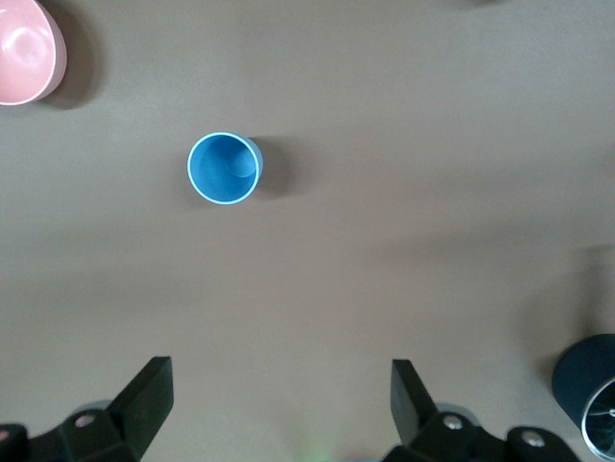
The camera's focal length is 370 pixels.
| the sky-blue cup at pixel (225, 161) left-right relation to gripper | Left |
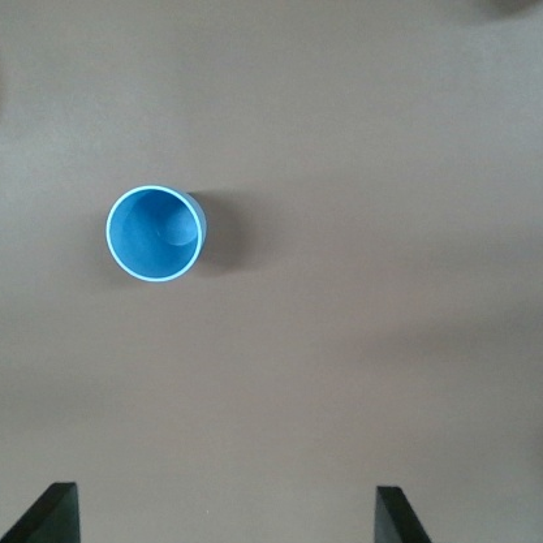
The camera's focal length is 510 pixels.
| the sky-blue cup at pixel (155, 227) left-right relation to gripper | Left |
